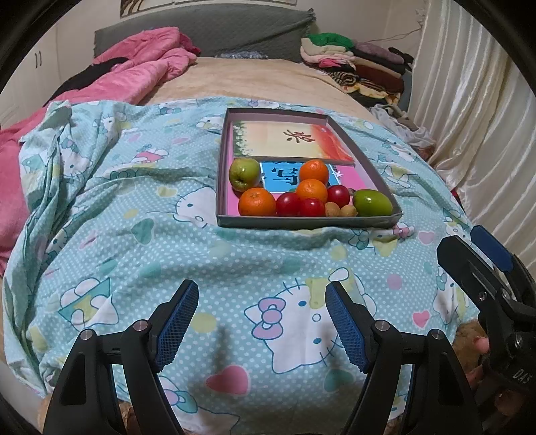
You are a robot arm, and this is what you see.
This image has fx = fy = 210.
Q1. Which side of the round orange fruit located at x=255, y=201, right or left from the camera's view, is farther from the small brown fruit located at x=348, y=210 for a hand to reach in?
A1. left

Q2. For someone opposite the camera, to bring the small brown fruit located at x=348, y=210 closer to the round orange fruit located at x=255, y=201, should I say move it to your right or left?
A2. right

